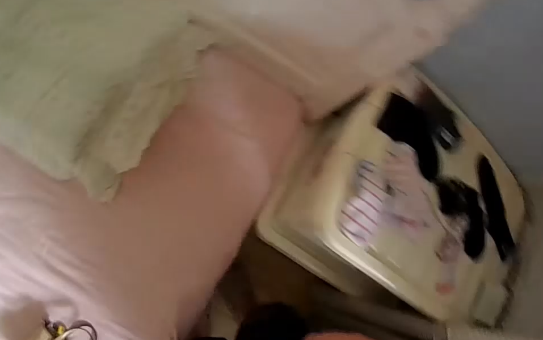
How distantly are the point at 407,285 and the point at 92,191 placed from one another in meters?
0.732

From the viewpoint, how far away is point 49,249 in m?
0.702

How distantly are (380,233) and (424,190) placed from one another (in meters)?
0.143

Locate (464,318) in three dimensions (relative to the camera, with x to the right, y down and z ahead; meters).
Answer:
(0.442, 0.302, 0.637)

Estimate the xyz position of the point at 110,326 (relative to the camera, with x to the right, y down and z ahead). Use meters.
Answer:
(-0.387, 0.367, 0.710)

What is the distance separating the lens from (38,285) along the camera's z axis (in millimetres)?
681

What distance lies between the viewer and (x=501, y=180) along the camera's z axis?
0.749 meters

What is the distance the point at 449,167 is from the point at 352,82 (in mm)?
283

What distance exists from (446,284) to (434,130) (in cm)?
32.1

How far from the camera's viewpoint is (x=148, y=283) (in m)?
0.771

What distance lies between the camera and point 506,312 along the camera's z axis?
65.8 cm

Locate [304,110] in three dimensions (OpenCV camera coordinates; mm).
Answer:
(91, -162, 938)

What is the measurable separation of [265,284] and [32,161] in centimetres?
88.2

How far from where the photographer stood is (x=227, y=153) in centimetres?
86.6

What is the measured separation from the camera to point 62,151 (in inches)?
26.11

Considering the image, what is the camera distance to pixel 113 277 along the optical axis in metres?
0.745

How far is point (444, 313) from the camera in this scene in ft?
2.054
